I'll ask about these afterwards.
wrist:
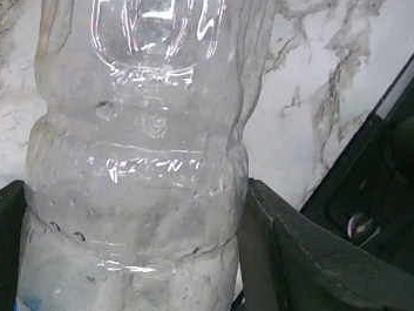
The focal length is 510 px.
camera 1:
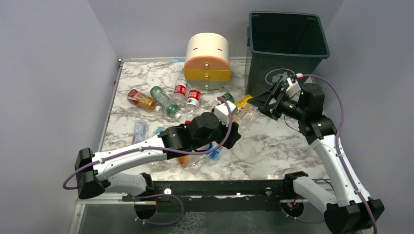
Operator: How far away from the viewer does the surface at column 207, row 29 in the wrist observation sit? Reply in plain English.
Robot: The distance between the lens and the surface at column 207, row 29 in the wrist observation is 120 mm.
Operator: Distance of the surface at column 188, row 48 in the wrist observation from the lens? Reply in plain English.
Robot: The surface at column 188, row 48 in the wrist observation has a depth from the camera of 120 mm.
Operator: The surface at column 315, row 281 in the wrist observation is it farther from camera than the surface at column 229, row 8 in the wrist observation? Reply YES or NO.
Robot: NO
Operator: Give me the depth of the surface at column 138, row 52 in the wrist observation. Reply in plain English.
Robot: The range from the camera to the surface at column 138, row 52 in the wrist observation is 118 mm.
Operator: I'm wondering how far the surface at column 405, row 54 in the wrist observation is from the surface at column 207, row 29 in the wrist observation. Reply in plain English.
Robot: Measured in 3D, the distance from the surface at column 207, row 29 in the wrist observation to the surface at column 405, row 54 in the wrist observation is 432 mm.
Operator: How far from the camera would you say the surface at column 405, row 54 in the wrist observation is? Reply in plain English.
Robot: Looking through the camera, the surface at column 405, row 54 in the wrist observation is about 503 mm away.
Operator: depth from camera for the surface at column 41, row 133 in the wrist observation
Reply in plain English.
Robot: From where the picture was taken, the surface at column 41, row 133 in the wrist observation is about 126 mm away.
